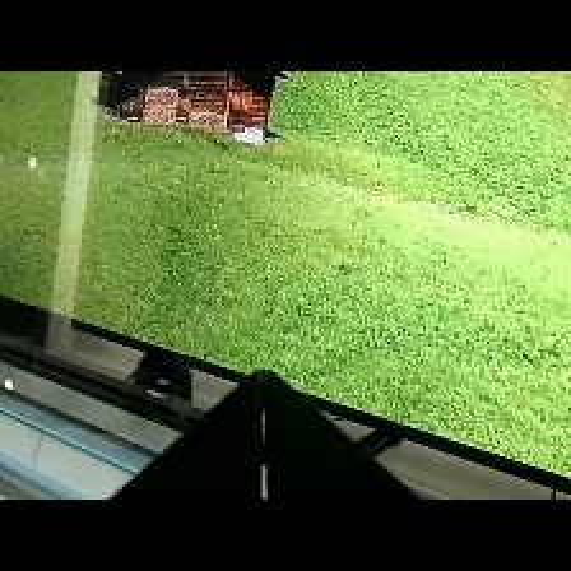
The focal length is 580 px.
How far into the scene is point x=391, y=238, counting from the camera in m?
0.401 m
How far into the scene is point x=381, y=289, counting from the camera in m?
0.407 m
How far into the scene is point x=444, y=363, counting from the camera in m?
0.389 m
